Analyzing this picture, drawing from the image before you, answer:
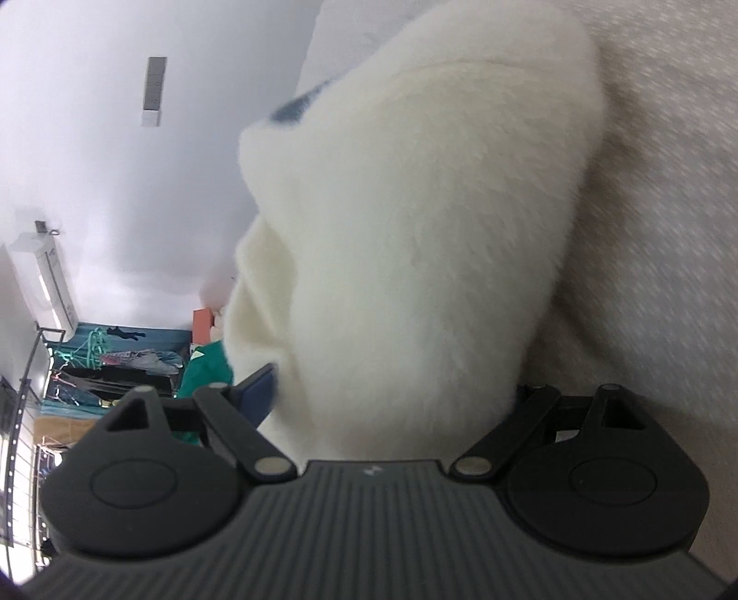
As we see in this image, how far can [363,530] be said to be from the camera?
0.127ft

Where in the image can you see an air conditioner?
[41,277]

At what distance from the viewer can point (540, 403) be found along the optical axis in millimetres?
73

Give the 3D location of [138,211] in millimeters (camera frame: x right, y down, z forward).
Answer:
(-1112, -331, 1296)

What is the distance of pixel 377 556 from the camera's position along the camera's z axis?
0.034 m

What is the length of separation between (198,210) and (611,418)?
5.410 feet

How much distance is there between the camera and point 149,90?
0.975 metres

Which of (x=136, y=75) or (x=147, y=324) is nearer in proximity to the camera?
(x=136, y=75)

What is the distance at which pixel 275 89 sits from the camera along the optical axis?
1.150 metres

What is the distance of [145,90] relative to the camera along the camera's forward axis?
0.968m

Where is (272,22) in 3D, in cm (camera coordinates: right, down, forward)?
(-38.1, -96.3, 95.2)

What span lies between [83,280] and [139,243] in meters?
0.496

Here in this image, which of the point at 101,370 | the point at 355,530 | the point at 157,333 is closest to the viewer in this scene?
the point at 355,530

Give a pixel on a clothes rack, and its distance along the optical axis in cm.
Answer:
(105, 370), 119.1 cm

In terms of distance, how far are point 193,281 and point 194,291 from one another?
0.070 m

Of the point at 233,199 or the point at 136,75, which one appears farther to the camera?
the point at 233,199

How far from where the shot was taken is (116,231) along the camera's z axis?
1.312 metres

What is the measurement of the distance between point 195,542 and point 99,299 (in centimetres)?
216.3

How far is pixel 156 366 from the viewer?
4.428ft
